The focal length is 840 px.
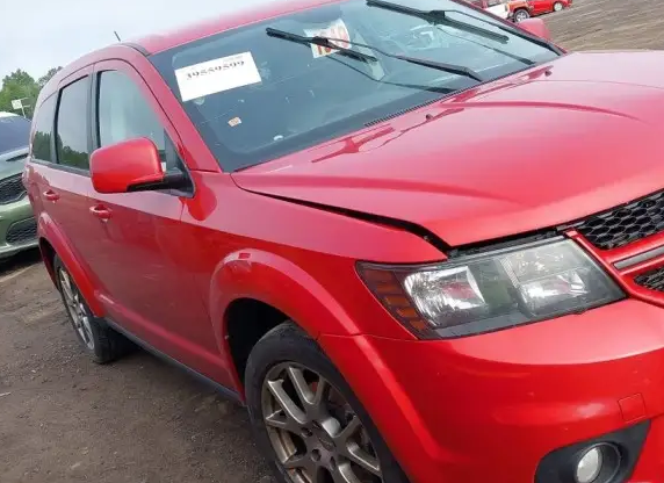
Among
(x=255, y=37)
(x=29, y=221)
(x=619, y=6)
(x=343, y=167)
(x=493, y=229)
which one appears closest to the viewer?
(x=493, y=229)

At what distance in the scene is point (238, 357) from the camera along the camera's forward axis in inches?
118

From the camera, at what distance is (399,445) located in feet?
7.30

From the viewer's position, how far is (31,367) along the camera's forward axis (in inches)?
223

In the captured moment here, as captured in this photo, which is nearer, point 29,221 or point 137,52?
point 137,52

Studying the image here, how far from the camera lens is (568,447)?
197 cm

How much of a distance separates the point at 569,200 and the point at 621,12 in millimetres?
25272

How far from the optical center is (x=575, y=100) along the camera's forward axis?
248cm

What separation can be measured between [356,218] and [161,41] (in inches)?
69.1

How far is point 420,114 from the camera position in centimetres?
286

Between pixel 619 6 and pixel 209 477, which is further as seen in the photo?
pixel 619 6

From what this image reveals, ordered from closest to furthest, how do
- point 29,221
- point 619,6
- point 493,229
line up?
point 493,229 < point 29,221 < point 619,6

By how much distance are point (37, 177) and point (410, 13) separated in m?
2.55

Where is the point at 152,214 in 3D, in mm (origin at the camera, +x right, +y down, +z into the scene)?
(-686, -105, 3235)

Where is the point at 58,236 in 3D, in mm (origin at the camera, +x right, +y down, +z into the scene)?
(-1535, -31, 4772)

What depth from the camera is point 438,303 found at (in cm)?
204

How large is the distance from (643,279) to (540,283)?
26 cm

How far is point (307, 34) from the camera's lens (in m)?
3.44

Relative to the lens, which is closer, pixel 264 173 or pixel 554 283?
pixel 554 283

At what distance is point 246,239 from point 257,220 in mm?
79

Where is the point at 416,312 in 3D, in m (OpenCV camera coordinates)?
(0.21, 0.18, 2.06)

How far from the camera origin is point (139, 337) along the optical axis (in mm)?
4089

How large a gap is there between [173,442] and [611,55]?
100 inches
